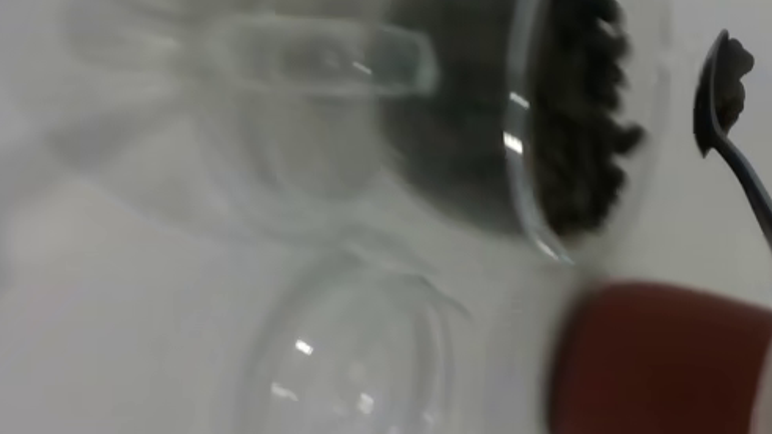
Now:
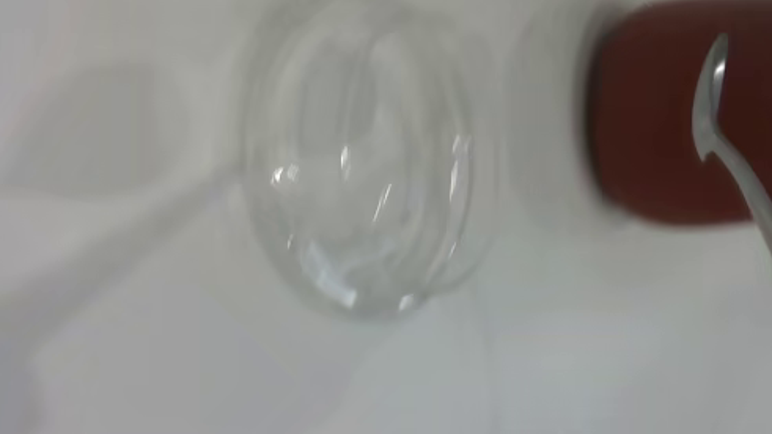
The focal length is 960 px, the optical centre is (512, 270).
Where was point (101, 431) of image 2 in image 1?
out of view
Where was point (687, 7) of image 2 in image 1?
[664, 290]
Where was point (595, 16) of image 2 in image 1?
[579, 277]
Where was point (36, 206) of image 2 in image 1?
out of view
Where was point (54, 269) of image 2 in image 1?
out of view
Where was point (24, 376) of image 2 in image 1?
out of view
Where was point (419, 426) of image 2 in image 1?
out of view
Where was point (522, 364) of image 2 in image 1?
out of view
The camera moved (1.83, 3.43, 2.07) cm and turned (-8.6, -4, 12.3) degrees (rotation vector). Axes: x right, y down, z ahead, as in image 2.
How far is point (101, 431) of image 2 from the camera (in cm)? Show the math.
Same point in image 1: out of view, so can't triangulate
Depth by eye: about 20.5 cm
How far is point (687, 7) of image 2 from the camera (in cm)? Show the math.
Same point in image 1: (664, 290)
Lens distortion: small
Corrected for the turn = (664, 290) rotated by (8.6, 4, -12.3) degrees = (720, 104)
Disparity in y = 104 - 7 = 97 px
Pixels from centre = 104 - 270 = -166 px
Depth = (focal length * move down - pixels from centre * move ahead) / disparity = (960 * 3.43 - (-166) * 2.07) / 97 = (3292.8 - (-343.62)) / 97 = 3636.42 / 97 = 37.5 cm
